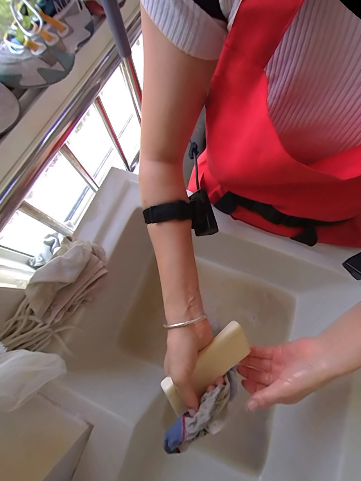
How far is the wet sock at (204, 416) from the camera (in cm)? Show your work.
Opposite edges: (164, 450), (237, 383)
Actual span ≈ 12.0 cm
Apparent span = √((237 − 164)² + (450 − 383)²) = 99 px
Focal length ≈ 230 px
Depth = focal length × actual span ÷ apparent span = 230 × 12.0 ÷ 99 = 27.9 cm
